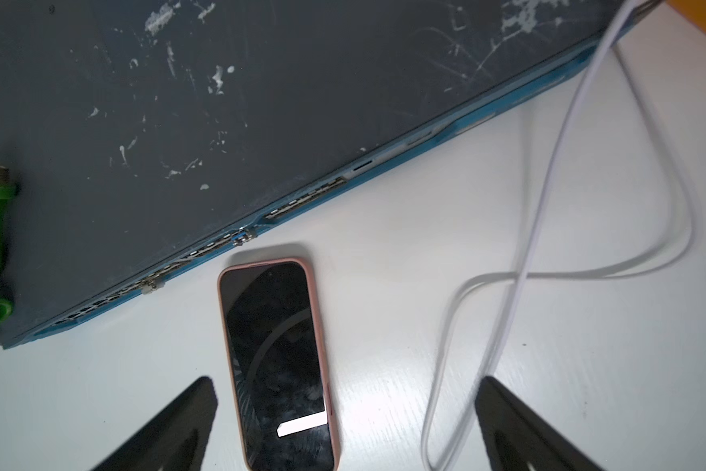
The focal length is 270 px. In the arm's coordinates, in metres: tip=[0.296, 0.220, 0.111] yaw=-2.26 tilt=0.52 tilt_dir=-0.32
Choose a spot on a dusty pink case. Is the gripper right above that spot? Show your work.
Dusty pink case: pixel (277, 365)
Going straight down, the gripper lands at: (374, 315)
Error right in the picture ≈ -0.071 m
Error up in the picture ≈ -0.036 m
Picture right, in the arm's axes = (cos(yaw), sin(yaw)) = (cos(-2.26), sin(-2.26)) = (-0.636, -0.772)
Picture up, in the arm's axes = (-sin(yaw), cos(yaw)) = (0.772, -0.636)
Move = error right × picture right + error up × picture up = -0.071 × (-0.636, -0.772) + (-0.036) × (0.772, -0.636) = (0.017, 0.078) m
New position = tip + move = (0.296, 0.220) + (0.017, 0.078) = (0.313, 0.298) m
Length of the move = √(0.017² + 0.078²) = 0.080 m
Lined up (within 0.02 m)? 0.080 ≥ 0.02, so no
